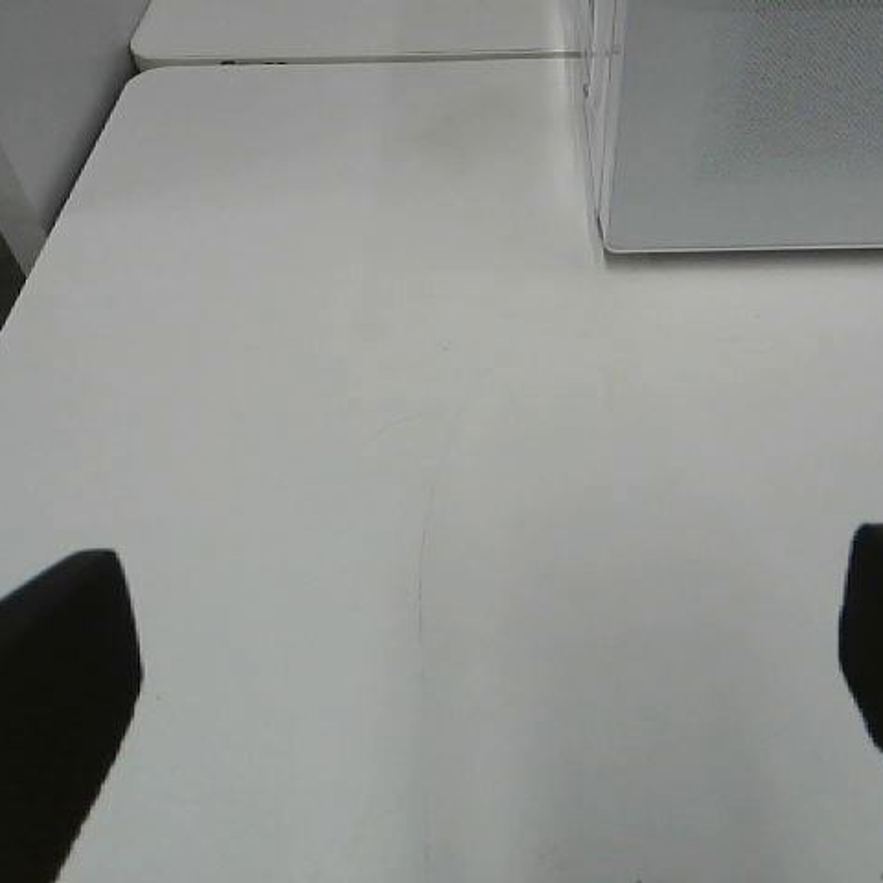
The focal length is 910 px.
pre-approach fingertip alignment for the microwave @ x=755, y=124 - 14.0 centimeters right; 3.9 centimeters up
the microwave forward separation from the fingertips along the gripper's pointing direction - 38.3 centimeters
